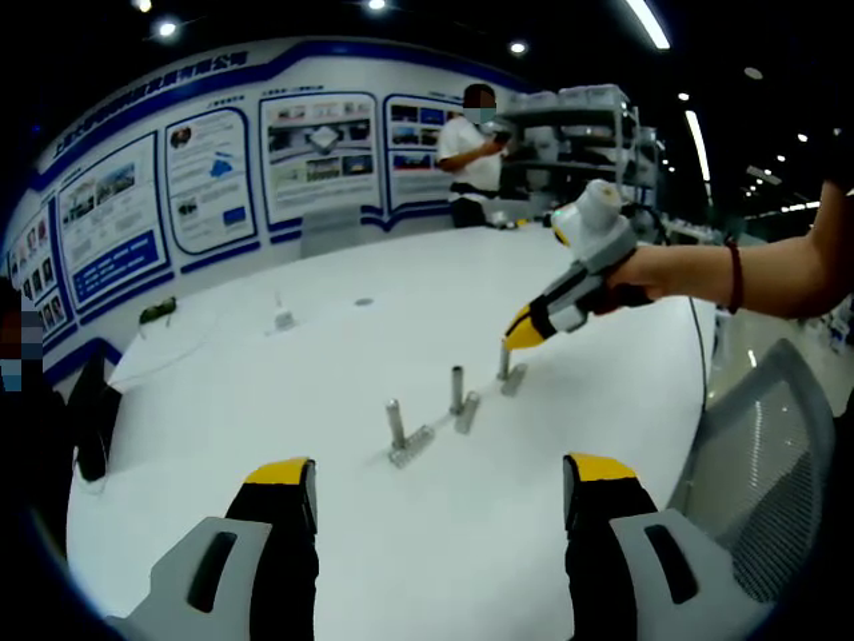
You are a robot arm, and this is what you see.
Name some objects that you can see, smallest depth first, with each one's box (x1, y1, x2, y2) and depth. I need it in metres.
silver metal cylinder: [386, 399, 406, 449]; 0.234 m
silver metal cylinder: [450, 366, 463, 415]; 0.279 m
silver metal cylinder: [498, 341, 510, 381]; 0.343 m
gray mesh chair: [300, 206, 362, 258]; 1.686 m
blue white poster: [260, 92, 380, 226]; 1.730 m
blue white poster: [386, 96, 462, 212]; 2.041 m

